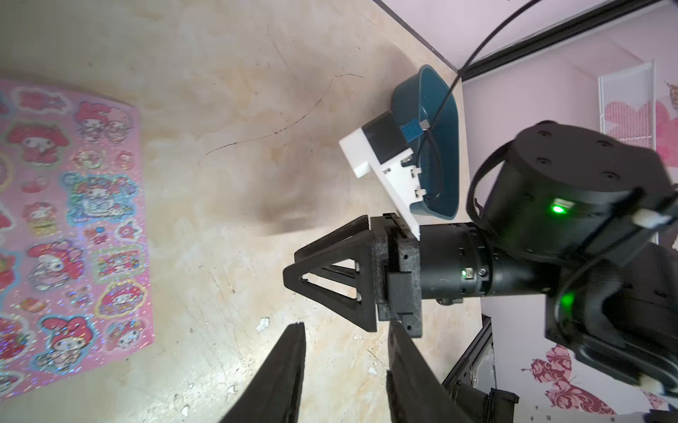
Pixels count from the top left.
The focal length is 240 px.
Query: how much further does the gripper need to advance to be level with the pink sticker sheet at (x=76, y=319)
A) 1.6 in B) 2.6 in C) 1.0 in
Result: A
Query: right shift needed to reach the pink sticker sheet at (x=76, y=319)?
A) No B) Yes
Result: A
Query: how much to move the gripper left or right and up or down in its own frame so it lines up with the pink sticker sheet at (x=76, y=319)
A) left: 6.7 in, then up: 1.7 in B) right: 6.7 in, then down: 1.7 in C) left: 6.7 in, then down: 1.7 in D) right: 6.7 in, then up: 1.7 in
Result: C
